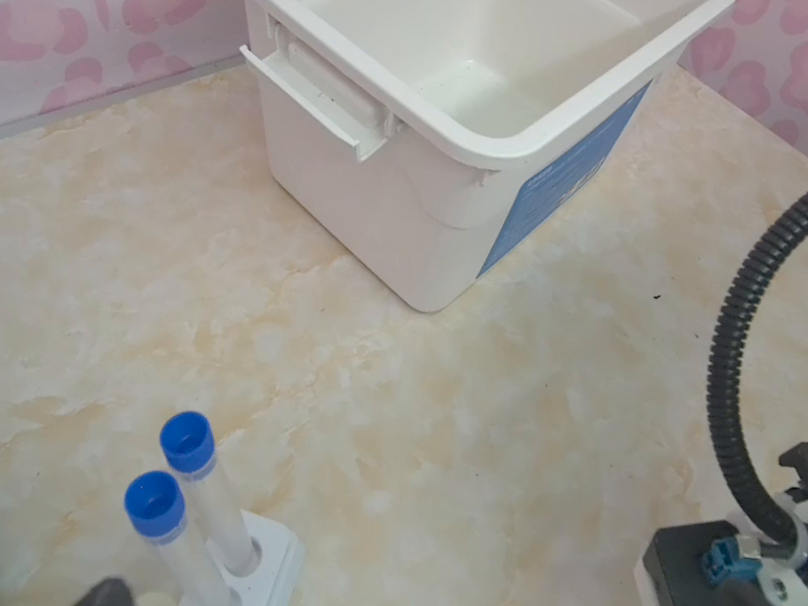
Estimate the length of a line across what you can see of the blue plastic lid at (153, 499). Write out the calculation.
Real size ≈ 1.9 cm
Opposite edges: (142, 475), (169, 535)
Apparent size = √((169 − 142)² + (535 − 475)²) = 66 px
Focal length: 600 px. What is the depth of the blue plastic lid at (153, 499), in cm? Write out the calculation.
Distance from the camera = focal length × real size ÷ apparent size = 600 × 1.9 ÷ 66 = 17.3 cm
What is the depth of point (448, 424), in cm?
39.2
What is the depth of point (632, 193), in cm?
56.5
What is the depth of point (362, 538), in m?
0.341
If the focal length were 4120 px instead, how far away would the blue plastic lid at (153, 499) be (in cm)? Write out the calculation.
Distance from the camera = focal length × real size ÷ apparent size = 4120 × 1.9 ÷ 66 = 118.6 cm
